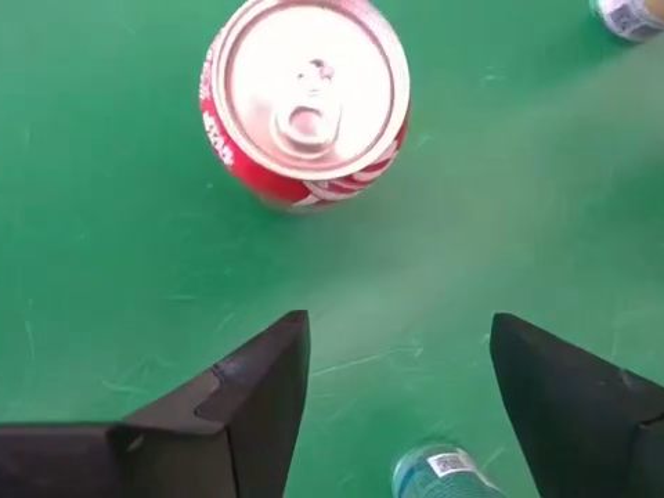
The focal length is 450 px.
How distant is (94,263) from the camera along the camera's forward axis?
24.3 centimetres

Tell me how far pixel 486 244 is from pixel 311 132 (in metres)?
0.18

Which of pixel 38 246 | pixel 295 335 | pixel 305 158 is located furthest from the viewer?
pixel 38 246

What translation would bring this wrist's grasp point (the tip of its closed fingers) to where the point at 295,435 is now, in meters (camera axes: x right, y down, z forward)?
(-0.025, 0.018, -0.017)

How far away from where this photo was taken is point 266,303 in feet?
0.84

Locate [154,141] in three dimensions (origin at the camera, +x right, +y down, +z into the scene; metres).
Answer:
(-0.095, -0.057, 0.246)

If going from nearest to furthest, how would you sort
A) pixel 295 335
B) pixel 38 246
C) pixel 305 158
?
pixel 295 335
pixel 305 158
pixel 38 246

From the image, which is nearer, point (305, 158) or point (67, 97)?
point (305, 158)

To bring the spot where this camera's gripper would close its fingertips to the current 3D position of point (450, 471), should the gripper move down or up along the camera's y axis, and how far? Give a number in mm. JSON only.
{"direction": "down", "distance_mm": 105}

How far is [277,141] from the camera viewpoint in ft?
0.44

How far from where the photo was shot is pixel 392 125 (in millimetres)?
136

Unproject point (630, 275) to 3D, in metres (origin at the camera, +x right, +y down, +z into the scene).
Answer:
(0.200, 0.018, 0.286)

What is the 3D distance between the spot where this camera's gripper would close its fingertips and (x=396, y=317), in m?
0.16

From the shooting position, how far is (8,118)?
0.24 meters

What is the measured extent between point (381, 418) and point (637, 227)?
21.1cm

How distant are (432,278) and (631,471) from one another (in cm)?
21.1

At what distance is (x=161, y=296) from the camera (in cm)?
24.9

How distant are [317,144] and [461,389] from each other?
0.20 metres

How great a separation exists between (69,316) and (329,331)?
13.8cm

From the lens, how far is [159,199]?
247 millimetres

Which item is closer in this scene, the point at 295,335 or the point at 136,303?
the point at 295,335

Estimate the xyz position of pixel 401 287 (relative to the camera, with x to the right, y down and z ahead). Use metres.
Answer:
(0.042, 0.023, 0.266)

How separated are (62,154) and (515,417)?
24.7cm

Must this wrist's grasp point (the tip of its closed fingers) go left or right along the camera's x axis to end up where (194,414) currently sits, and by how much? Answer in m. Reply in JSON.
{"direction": "left", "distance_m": 0.035}

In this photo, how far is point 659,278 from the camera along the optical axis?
0.29m

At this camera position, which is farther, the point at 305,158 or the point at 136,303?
the point at 136,303

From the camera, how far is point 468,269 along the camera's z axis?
271 millimetres
